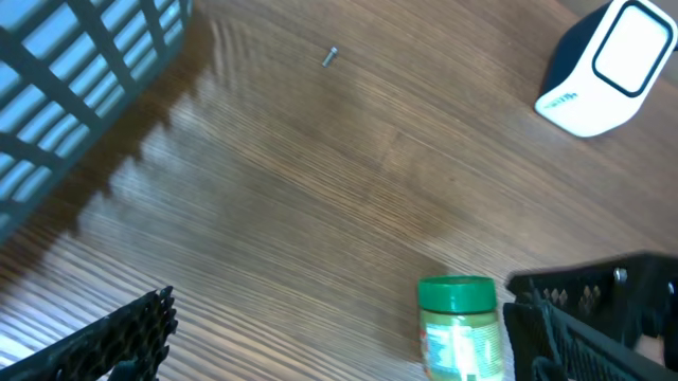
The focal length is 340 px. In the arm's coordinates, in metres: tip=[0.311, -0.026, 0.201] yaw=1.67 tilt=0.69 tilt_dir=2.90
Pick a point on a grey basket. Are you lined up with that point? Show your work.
Grey basket: pixel (88, 49)
Spot straight below the gripper: (273, 272)
Offset right in the picture ≈ -0.112 m
Offset up in the picture ≈ 0.121 m
Picture right, in the arm's axes = (cos(yaw), sin(yaw)) = (cos(1.67), sin(1.67)) = (-0.099, 0.995)
Picture up, in the arm's axes = (-sin(yaw), cos(yaw)) = (-0.995, -0.099)
Move = offset right × picture right + offset up × picture up = -0.112 × (-0.099, 0.995) + 0.121 × (-0.995, -0.099) = (-0.109, -0.123) m
Goal = tip + move = (0.311, -0.026) + (-0.109, -0.123) = (0.202, -0.149) m
Length of the move = √((-0.109)² + (-0.123)²) = 0.164 m
Lined up (within 0.02 m)? 0.164 ≥ 0.02, so no
